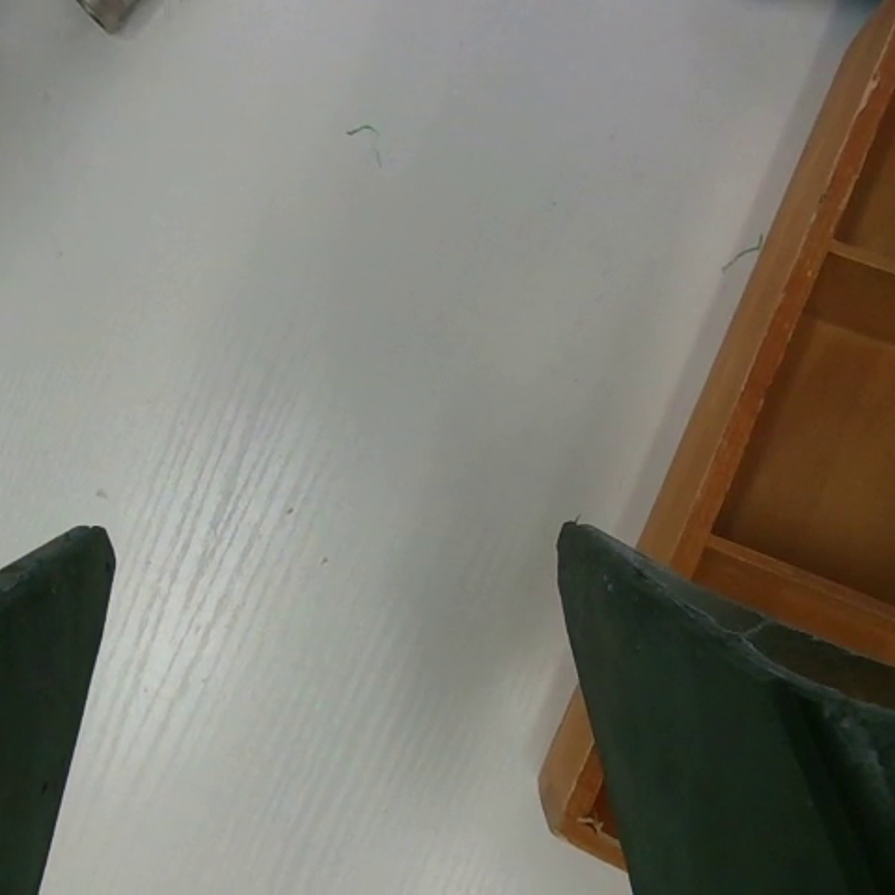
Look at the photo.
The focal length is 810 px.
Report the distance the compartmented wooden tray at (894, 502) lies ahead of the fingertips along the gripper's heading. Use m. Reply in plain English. The forward offset of the compartmented wooden tray at (894, 502) from the gripper's fingertips along the tool axis is 0.060 m.
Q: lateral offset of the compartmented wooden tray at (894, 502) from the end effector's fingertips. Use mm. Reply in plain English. With respect to the gripper tips, the lateral displacement of the compartmented wooden tray at (894, 502) is 170 mm right.
